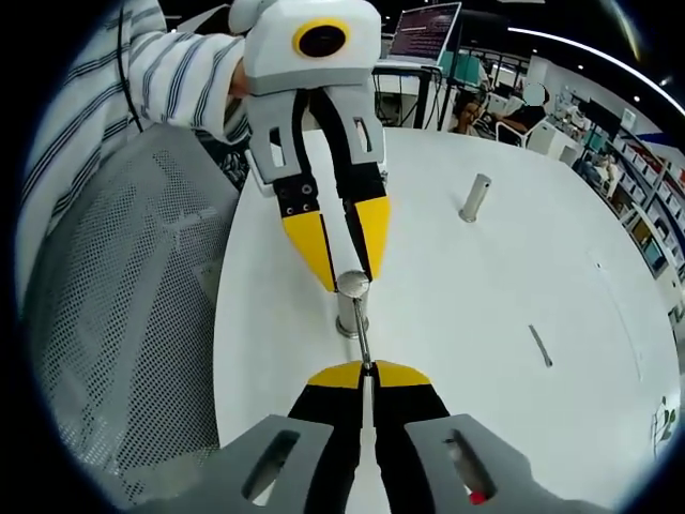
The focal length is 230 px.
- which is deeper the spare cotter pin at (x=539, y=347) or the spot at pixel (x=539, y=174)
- The spot at pixel (x=539, y=174)
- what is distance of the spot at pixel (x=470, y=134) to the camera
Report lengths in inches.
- 68.5 in
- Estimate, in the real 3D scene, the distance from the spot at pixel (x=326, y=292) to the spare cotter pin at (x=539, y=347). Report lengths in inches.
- 8.9 in
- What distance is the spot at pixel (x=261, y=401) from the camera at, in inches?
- 5.4 in
